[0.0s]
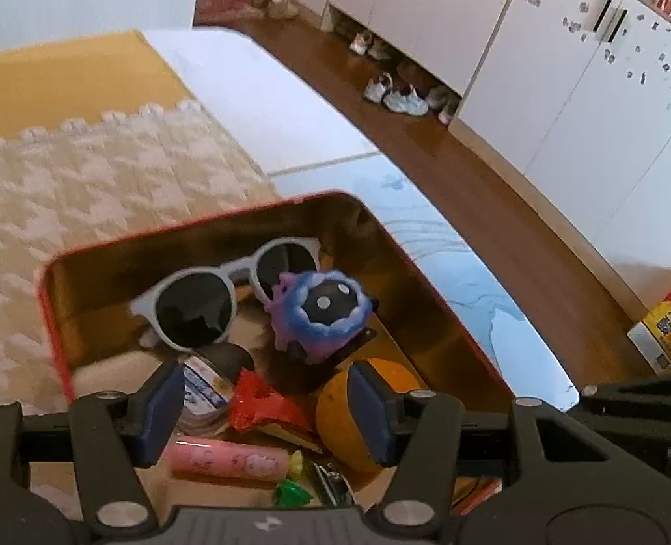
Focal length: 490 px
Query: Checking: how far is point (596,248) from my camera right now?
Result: ~5.6 feet
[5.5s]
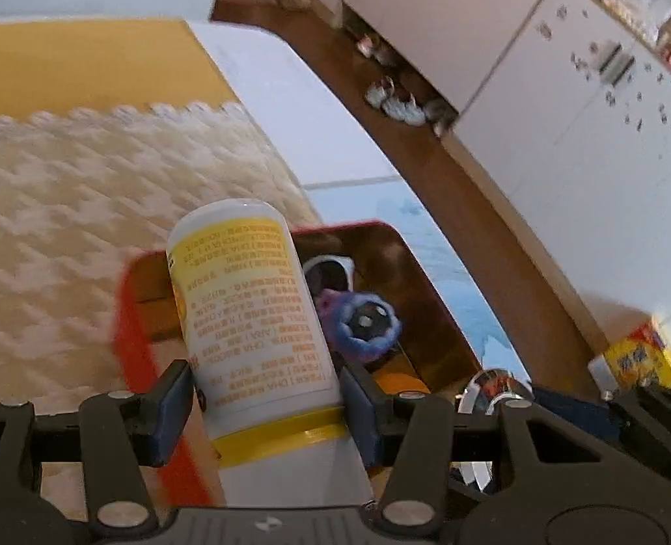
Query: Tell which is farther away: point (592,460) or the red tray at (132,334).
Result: the red tray at (132,334)
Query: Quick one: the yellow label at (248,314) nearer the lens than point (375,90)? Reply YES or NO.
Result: YES
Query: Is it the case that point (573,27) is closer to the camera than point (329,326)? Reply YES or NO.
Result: NO
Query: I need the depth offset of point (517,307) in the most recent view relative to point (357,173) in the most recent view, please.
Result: ~4.1 feet
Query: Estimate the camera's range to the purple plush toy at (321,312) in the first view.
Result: ~0.8 feet
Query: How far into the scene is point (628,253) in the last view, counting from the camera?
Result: ~5.2 feet
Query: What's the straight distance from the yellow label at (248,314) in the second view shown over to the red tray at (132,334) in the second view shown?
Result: ~0.4 feet
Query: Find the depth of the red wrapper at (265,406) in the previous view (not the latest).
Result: ~0.7 feet
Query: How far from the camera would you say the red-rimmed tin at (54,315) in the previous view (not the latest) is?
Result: ~0.6 feet
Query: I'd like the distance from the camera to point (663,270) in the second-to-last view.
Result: ~4.9 feet
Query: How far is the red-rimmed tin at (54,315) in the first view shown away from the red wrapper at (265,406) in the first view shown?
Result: ~0.3 feet
